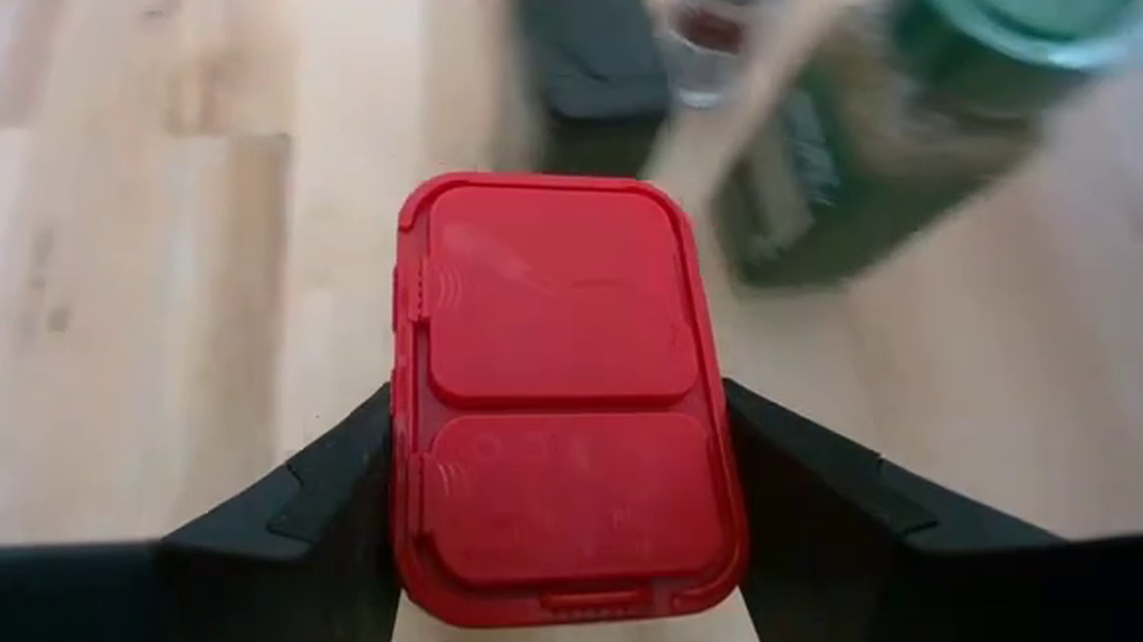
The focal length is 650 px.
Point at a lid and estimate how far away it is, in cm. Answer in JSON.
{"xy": [569, 504], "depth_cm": 8.2}
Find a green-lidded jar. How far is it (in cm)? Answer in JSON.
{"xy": [941, 68], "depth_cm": 12.0}
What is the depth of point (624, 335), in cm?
9.2
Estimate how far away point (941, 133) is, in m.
0.131
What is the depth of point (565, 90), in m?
0.137
